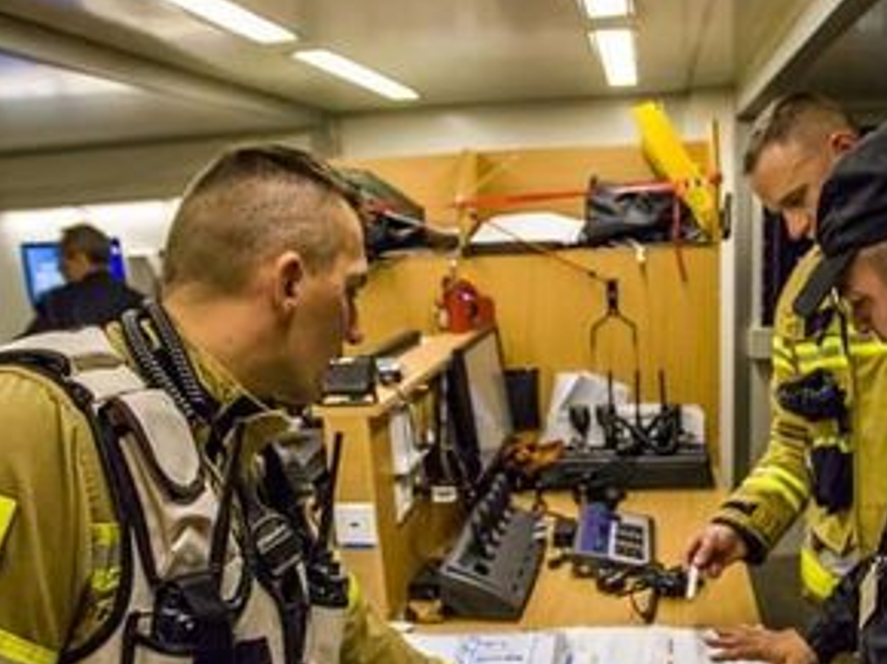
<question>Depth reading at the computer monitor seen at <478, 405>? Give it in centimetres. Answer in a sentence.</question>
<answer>I'd say 247cm.</answer>
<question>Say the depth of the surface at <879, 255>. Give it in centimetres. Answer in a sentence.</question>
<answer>It's roughly 119cm from the lens.</answer>
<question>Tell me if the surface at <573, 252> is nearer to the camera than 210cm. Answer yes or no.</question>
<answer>No.</answer>
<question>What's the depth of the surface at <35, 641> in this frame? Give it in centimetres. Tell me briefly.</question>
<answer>Somewhere near 86cm.</answer>
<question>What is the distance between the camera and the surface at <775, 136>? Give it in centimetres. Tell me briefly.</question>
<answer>About 185cm from the camera.</answer>
